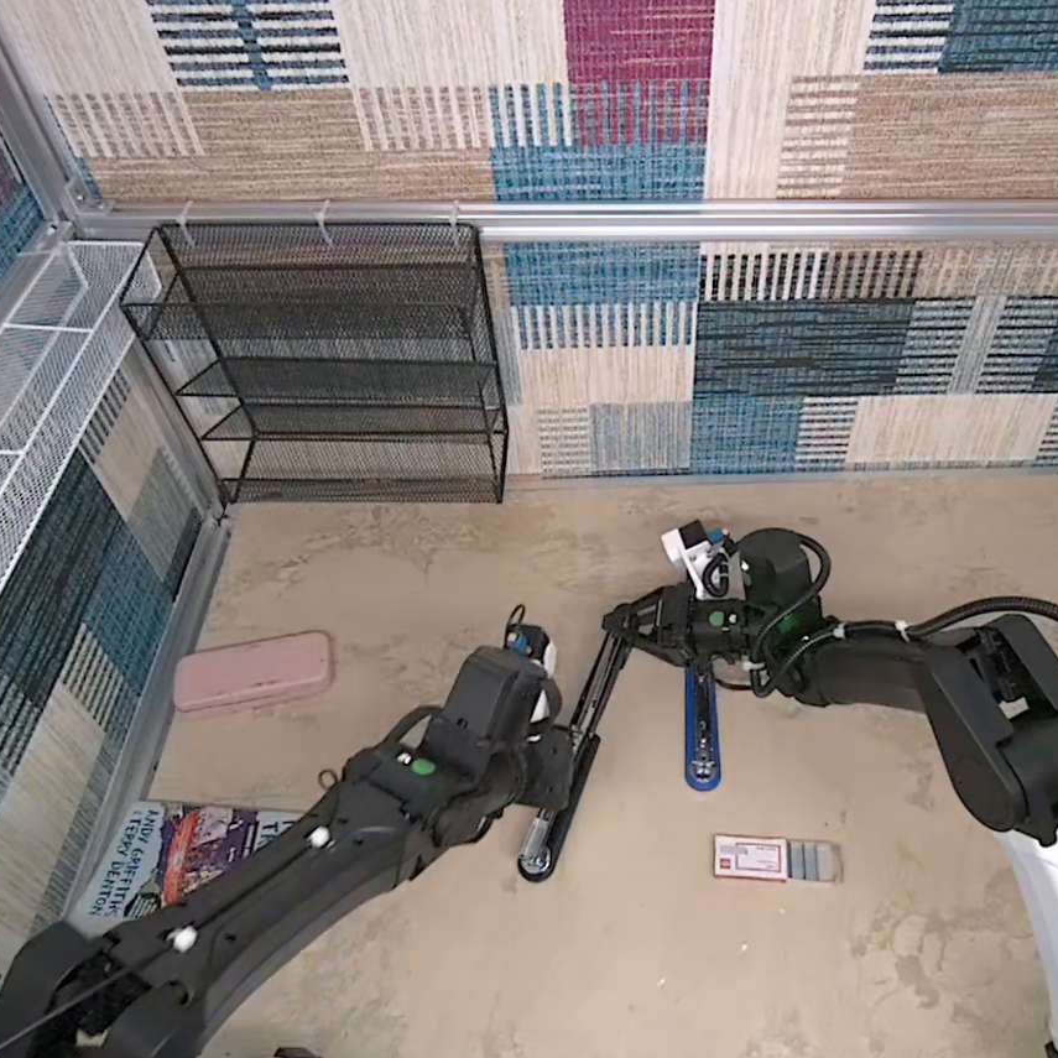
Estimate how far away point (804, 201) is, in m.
0.987
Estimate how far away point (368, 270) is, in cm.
103.0
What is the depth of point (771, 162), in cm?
95.3
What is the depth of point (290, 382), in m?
1.142
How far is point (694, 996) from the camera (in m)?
0.833
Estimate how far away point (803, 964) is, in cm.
85.9
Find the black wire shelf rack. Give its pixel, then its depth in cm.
(319, 364), 113.5 cm
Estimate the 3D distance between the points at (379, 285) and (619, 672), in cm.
50.6
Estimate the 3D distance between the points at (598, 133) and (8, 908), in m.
0.909
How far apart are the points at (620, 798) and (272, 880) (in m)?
0.488
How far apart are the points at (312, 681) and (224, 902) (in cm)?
56.4
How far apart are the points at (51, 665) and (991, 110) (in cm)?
106.7
